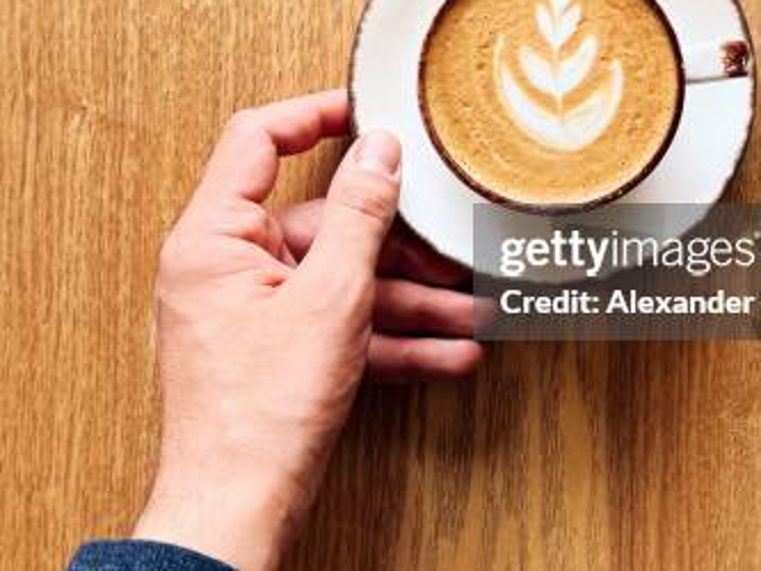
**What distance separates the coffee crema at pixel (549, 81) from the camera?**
approx. 80 cm

